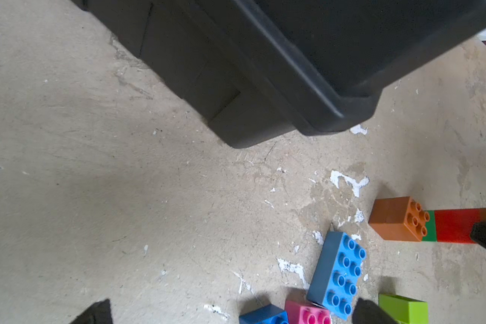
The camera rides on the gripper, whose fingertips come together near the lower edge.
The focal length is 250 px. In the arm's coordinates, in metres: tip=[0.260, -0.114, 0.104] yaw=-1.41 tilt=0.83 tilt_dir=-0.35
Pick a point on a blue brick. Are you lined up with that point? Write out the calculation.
Blue brick: at (265, 323)
Going straight down, the gripper lands at: (171, 279)
Gap right in the picture ~ 0.064 m
Gap up in the picture ~ -0.031 m
Picture right, in the arm's axes = (cos(yaw), sin(yaw)) = (cos(-1.41), sin(-1.41)) = (0.160, -0.987)
Picture up, in the arm's axes = (-sin(yaw), cos(yaw)) = (0.987, 0.160)
Move = gap right * picture right + gap up * picture up = 0.064 * (0.160, -0.987) + (-0.031) * (0.987, 0.160) = (-0.020, -0.068) m
New position = tip + move = (0.260, -0.114) + (-0.020, -0.068) = (0.240, -0.182) m
Length of the move = sqrt((-0.020)**2 + (-0.068)**2) = 0.071 m
Lined up (within 0.02 m)? 0.071 >= 0.02, so no
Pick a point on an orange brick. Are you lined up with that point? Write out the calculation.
Orange brick: at (398, 218)
Going straight down, the gripper lands at: (171, 279)
Gap right in the picture ~ 0.218 m
Gap up in the picture ~ 0.043 m
Picture right, in the arm's axes = (cos(yaw), sin(yaw)) = (cos(-1.41), sin(-1.41)) = (0.160, -0.987)
Picture up, in the arm's axes = (-sin(yaw), cos(yaw)) = (0.987, 0.160)
Move = gap right * picture right + gap up * picture up = 0.218 * (0.160, -0.987) + 0.043 * (0.987, 0.160) = (0.077, -0.208) m
New position = tip + move = (0.260, -0.114) + (0.077, -0.208) = (0.337, -0.322) m
Length of the move = sqrt(0.077**2 + (-0.208)**2) = 0.222 m
Lined up (within 0.02 m)? 0.222 >= 0.02, so no
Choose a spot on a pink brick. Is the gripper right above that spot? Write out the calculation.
Pink brick: at (310, 320)
Going straight down, the gripper lands at: (171, 279)
Gap right in the picture ~ 0.106 m
Gap up in the picture ~ -0.034 m
Picture right, in the arm's axes = (cos(yaw), sin(yaw)) = (cos(-1.41), sin(-1.41)) = (0.160, -0.987)
Picture up, in the arm's axes = (-sin(yaw), cos(yaw)) = (0.987, 0.160)
Move = gap right * picture right + gap up * picture up = 0.106 * (0.160, -0.987) + (-0.034) * (0.987, 0.160) = (-0.017, -0.110) m
New position = tip + move = (0.260, -0.114) + (-0.017, -0.110) = (0.243, -0.224) m
Length of the move = sqrt((-0.017)**2 + (-0.110)**2) = 0.111 m
Lined up (within 0.02 m)? 0.111 >= 0.02, so no
